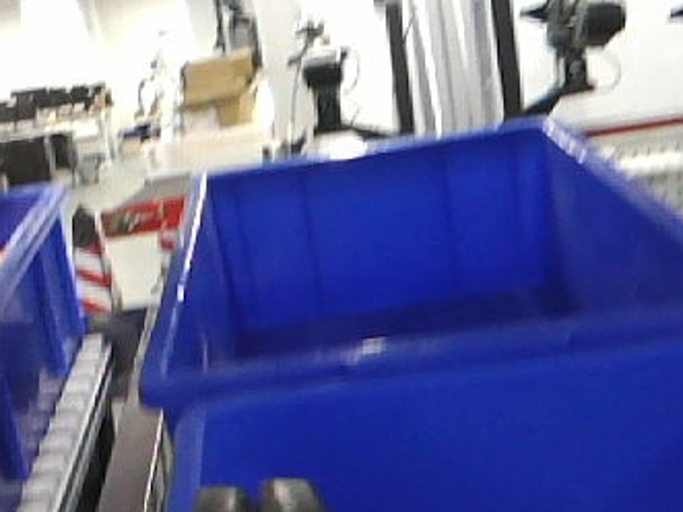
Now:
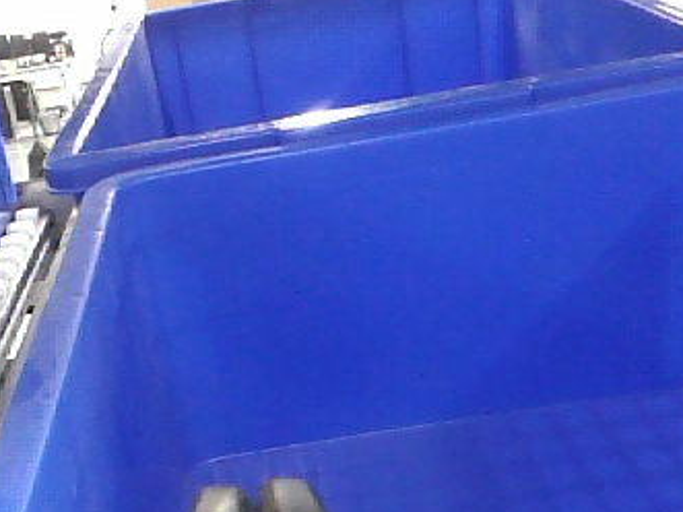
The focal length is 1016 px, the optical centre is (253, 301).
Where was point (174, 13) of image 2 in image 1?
[235, 176]
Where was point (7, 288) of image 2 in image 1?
[78, 425]
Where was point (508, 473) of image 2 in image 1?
out of view
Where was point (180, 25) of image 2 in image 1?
[242, 182]
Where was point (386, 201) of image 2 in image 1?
[442, 429]
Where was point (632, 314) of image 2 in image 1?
out of view
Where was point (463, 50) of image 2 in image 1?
[503, 208]
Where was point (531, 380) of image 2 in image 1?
out of view
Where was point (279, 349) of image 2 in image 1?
out of view
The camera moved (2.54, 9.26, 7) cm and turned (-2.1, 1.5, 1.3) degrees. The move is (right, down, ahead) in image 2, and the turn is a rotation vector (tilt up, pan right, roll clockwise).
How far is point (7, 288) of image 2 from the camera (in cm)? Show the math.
Same point in image 1: (78, 425)
Lens distortion: small
With the camera's turn undone = (78, 425) rotated by (2.1, -1.5, -1.3) degrees = (54, 392)
Disparity in y = 392 − 288 = 104 px
Pixels from centre = 392 − 301 = 91 px
Depth = (focal length × move down − pixels from centre × move ahead) / disparity = (1016 × 9.26 − 91 × 7) / 104 = (9408.16 − 637) / 104 = 8771.16 / 104 = 84.3 cm
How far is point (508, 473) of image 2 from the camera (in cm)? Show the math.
Same point in image 1: out of view, so can't triangulate
Estimated depth ≈ 48.6 cm
